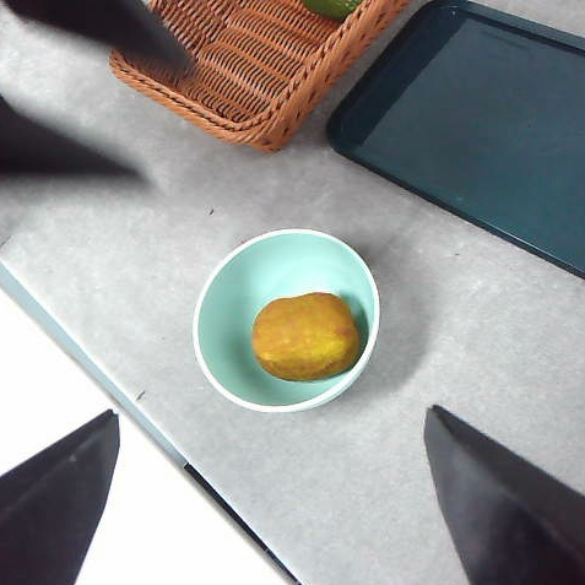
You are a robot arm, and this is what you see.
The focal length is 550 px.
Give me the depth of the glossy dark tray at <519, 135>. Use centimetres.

The camera is 39.2 centimetres from the glossy dark tray at <519, 135>.

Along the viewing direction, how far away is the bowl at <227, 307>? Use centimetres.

Its depth is about 37.7 centimetres.

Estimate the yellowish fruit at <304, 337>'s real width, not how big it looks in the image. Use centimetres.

About 6.7 centimetres across.

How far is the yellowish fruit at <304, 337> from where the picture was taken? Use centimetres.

That's 34.1 centimetres.

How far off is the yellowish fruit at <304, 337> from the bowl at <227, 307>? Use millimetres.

approx 65 millimetres

